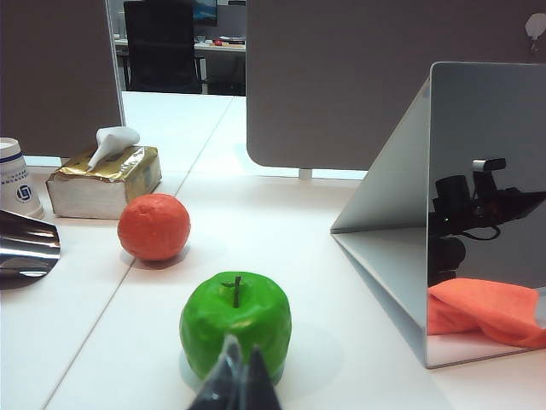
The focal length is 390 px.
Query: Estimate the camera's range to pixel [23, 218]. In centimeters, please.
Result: ~43.1 centimeters
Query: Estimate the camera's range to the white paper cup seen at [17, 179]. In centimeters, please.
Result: ~46.5 centimeters
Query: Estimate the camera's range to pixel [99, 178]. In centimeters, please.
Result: ~48.4 centimeters
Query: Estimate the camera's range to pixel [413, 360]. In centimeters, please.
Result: ~31.3 centimeters
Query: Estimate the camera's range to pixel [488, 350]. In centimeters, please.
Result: ~32.1 centimeters
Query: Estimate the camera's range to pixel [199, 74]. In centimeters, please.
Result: ~336.6 centimeters
